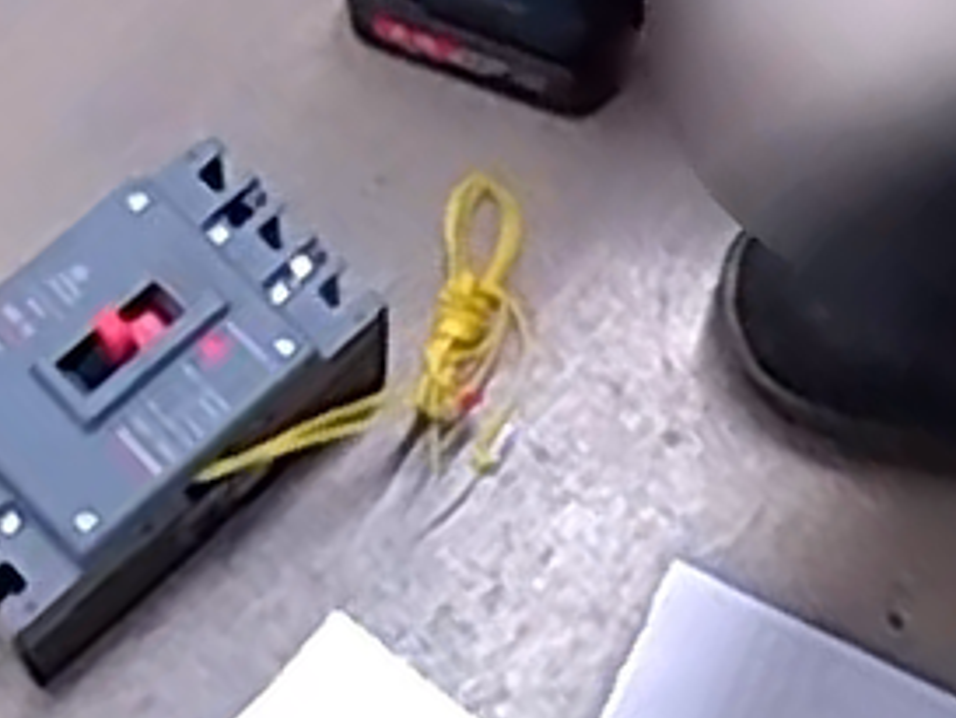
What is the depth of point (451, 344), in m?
0.563
